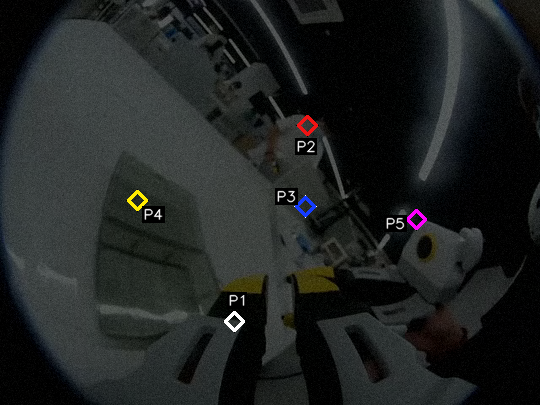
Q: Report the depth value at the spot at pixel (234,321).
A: 0.057 metres
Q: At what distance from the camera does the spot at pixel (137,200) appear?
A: 0.190 metres
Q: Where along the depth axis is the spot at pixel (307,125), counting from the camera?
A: 1.569 metres
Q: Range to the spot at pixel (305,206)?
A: 1.610 metres
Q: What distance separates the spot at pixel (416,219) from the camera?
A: 3.021 metres
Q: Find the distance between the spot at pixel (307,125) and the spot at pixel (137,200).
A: 1.605 metres
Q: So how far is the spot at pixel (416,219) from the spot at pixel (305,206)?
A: 3.135 metres
